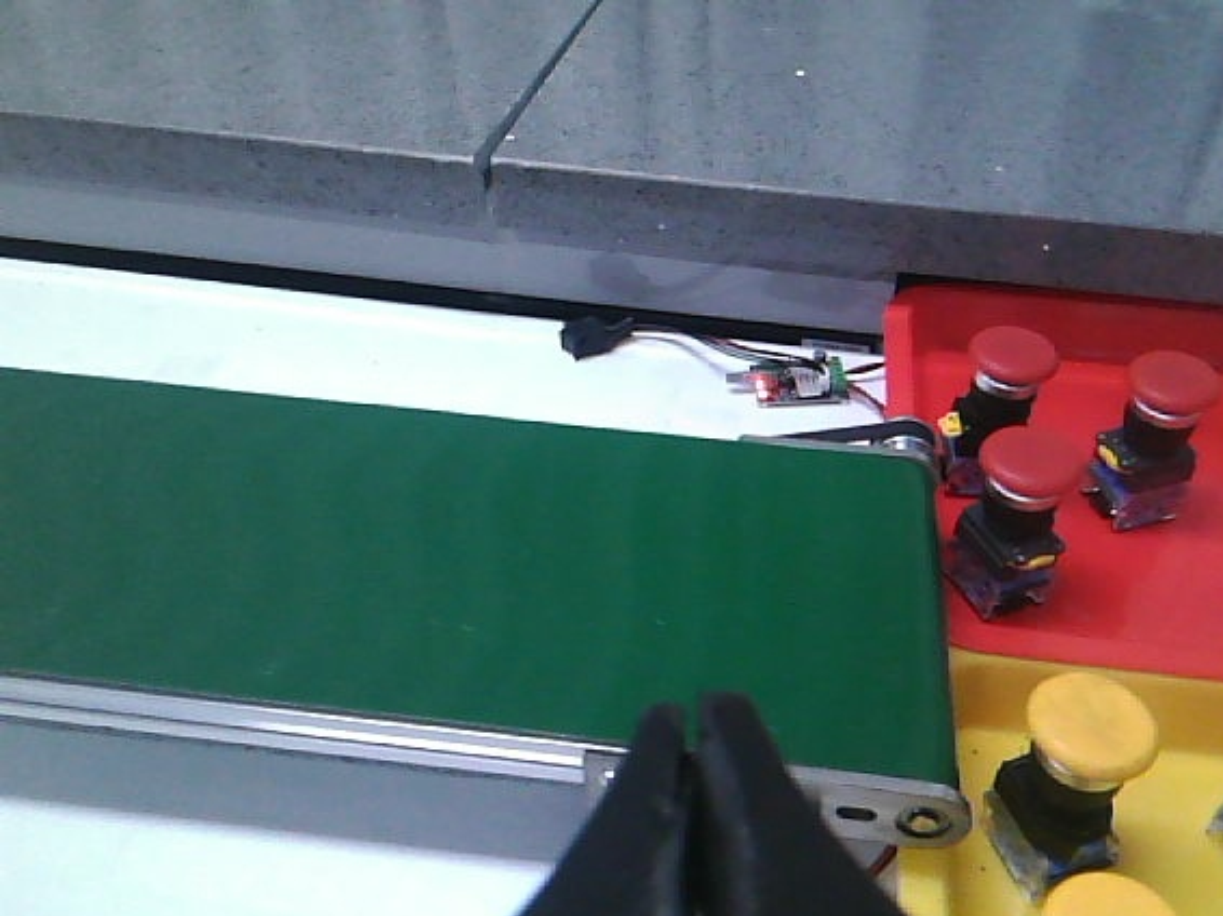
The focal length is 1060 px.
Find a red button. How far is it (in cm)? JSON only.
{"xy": [1010, 355], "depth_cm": 45.3}
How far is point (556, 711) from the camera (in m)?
0.324
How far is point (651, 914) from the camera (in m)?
0.075
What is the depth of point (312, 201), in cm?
57.6
